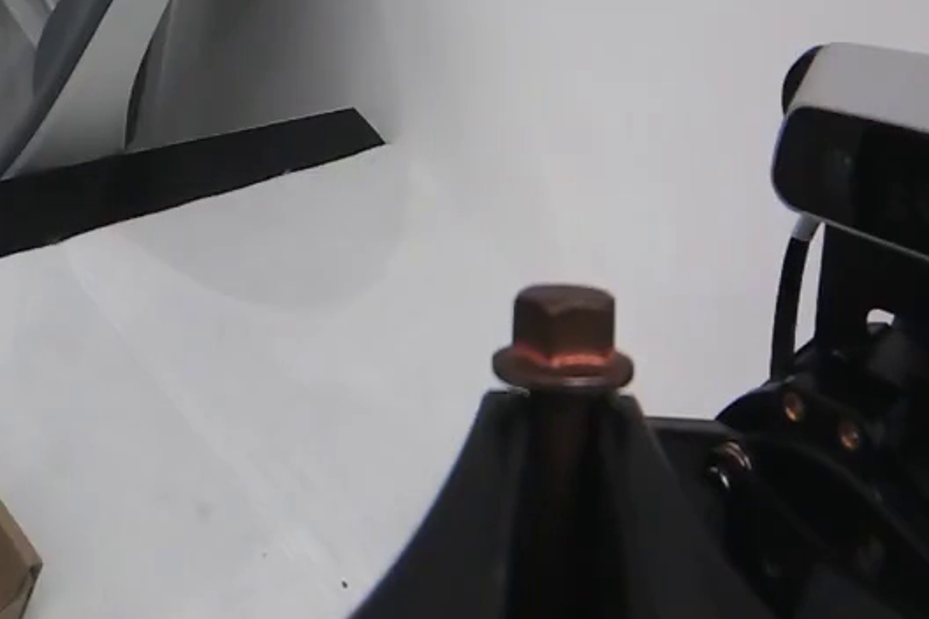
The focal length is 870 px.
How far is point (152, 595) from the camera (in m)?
0.375
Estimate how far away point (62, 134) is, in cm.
55.8
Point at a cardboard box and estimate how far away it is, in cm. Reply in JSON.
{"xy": [11, 556], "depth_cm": 33.9}
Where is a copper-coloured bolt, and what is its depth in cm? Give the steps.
Pixel: (562, 349)
Opposite edges: (562, 390), (564, 286)
Size in the image = √((564 − 562)² + (390 − 286)²) = 104 px
Actual size ≈ 1.2 cm
Depth = focal length × actual size ÷ size in the image = 870 × 1.2 ÷ 104 = 10.0 cm
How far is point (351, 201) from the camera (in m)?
0.678
